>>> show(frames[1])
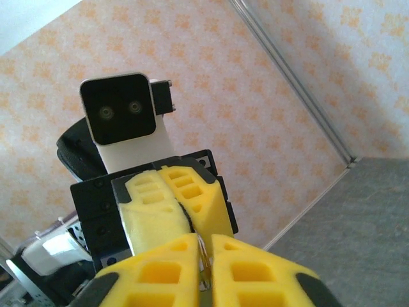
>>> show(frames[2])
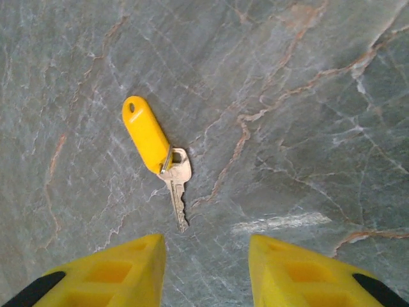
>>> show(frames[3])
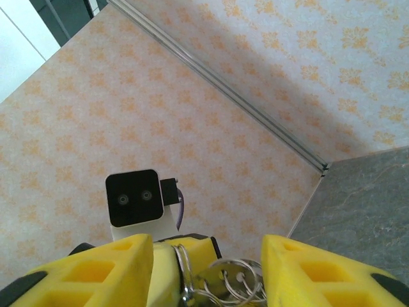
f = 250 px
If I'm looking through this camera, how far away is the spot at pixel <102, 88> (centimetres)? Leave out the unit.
79.9
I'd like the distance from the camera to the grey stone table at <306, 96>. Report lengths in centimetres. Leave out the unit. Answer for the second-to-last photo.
9.5
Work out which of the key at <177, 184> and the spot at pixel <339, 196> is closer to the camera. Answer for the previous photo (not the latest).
spot at pixel <339, 196>
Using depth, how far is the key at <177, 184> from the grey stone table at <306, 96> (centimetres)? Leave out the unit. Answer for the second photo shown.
8.3
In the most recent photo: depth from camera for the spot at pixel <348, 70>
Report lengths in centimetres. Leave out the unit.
53.0
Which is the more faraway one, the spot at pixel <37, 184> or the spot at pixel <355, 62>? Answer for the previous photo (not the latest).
spot at pixel <37, 184>
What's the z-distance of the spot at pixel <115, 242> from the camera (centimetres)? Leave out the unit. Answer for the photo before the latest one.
19.4
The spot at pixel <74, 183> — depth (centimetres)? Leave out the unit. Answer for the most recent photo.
73.8
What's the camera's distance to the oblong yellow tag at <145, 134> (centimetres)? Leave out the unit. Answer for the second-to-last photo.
14.2
